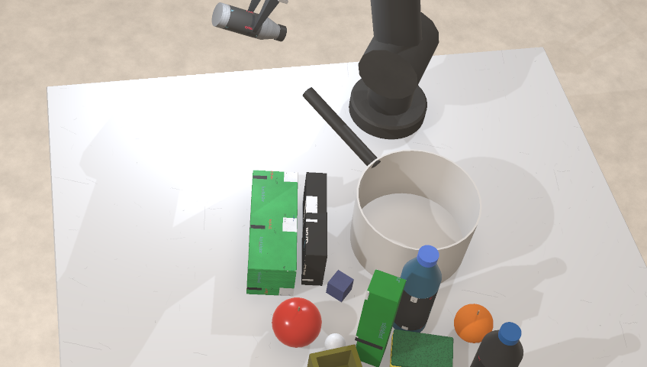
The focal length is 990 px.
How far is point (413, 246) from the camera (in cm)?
164.0
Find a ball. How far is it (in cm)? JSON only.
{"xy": [334, 341], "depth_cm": 148.6}
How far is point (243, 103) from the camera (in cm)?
180.5
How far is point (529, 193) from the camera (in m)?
1.74
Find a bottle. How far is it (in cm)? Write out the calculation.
Location: (246, 23)
Edge pixels: (212, 13), (285, 34)
Size in pixels = sqrt((285 - 212)^2 + (34 - 13)^2) = 76 px
Physical size: about 14.2 cm
Distance = focal length * physical size / size in pixels = 990 * 14.2 / 76 = 185.0 cm
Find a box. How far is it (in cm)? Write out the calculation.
Location: (314, 229)
Edge pixels: (314, 173), (314, 284)
Size in pixels = 284 - 173 = 111 px
Physical size: about 18.1 cm
Distance = focal length * physical size / size in pixels = 990 * 18.1 / 111 = 161.4 cm
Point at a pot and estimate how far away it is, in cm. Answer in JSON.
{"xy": [407, 203], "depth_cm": 169.4}
